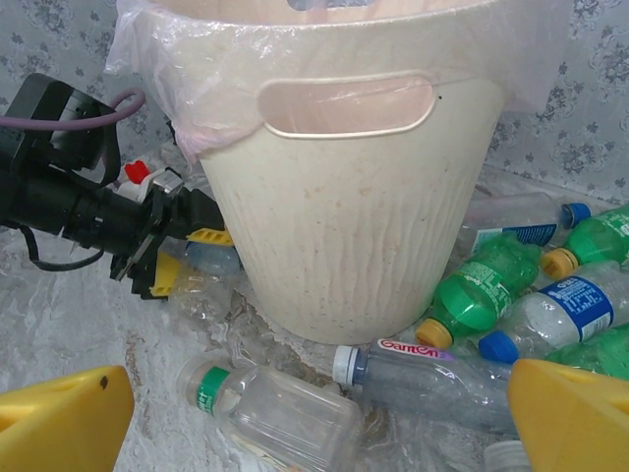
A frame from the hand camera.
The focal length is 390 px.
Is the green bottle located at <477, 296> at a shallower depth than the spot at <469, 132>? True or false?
False.
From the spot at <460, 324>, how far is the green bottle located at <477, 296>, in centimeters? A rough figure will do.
3cm.
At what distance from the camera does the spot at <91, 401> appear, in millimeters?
79mm.
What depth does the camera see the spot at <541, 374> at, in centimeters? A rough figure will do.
8cm.
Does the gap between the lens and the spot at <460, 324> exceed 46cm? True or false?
False.
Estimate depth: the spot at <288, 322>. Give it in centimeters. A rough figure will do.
38cm.
